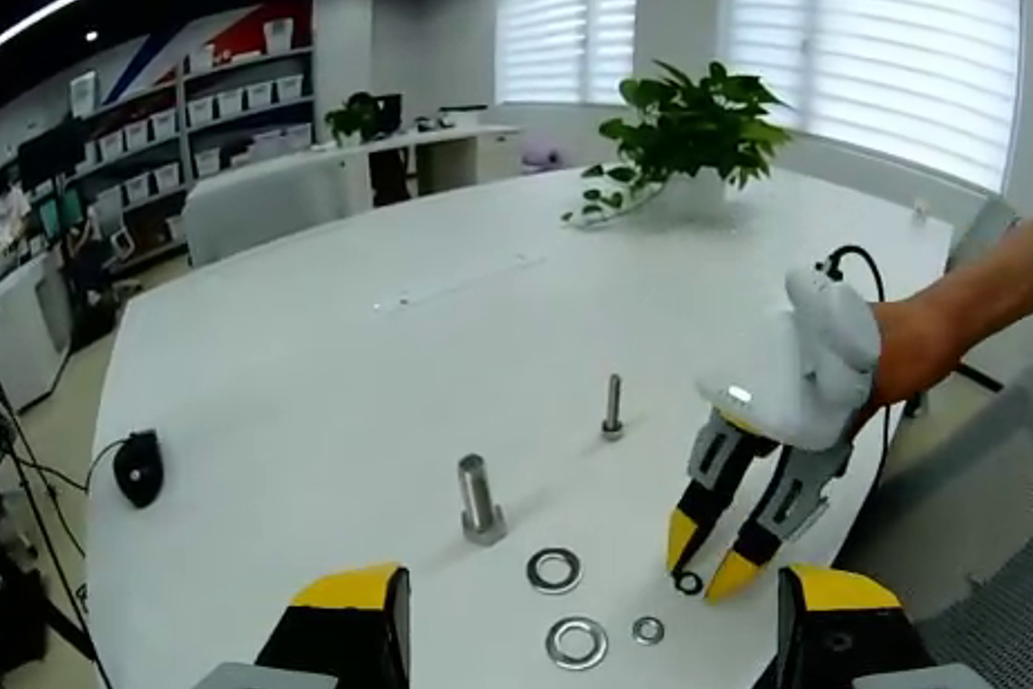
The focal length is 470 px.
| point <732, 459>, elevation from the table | 85 millimetres |
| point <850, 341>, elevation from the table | 192 millimetres |
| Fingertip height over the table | 157 millimetres |
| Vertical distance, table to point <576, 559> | 0 millimetres |
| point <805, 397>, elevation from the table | 163 millimetres |
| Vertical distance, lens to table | 269 millimetres |
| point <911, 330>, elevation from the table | 178 millimetres |
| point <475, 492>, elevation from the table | 48 millimetres |
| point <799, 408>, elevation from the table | 158 millimetres |
